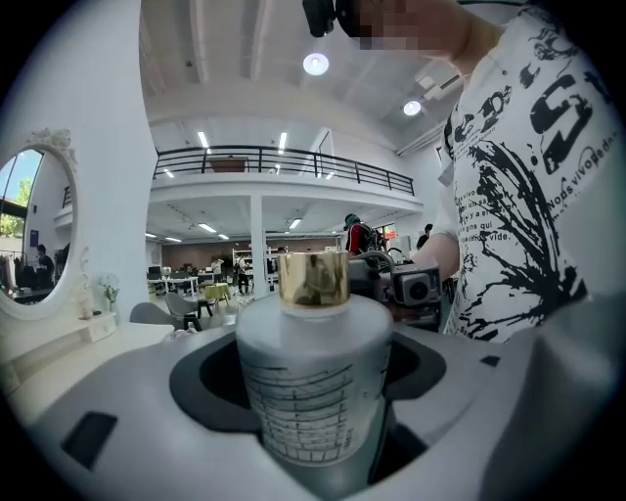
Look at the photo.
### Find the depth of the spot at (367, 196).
378.6 cm

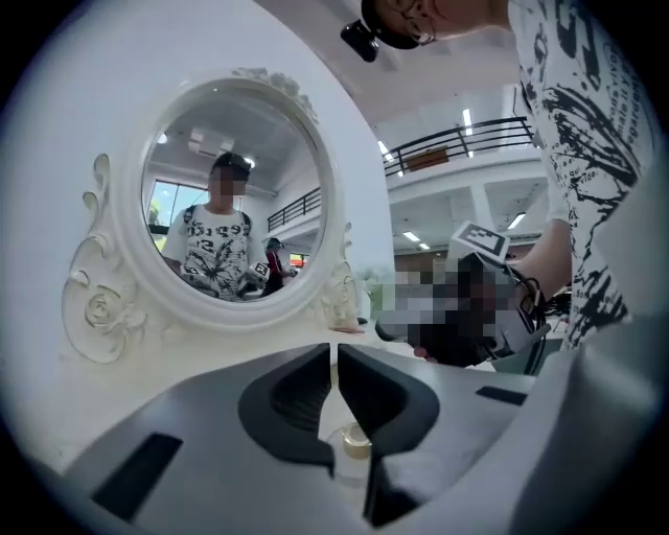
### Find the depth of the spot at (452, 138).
208.8 cm

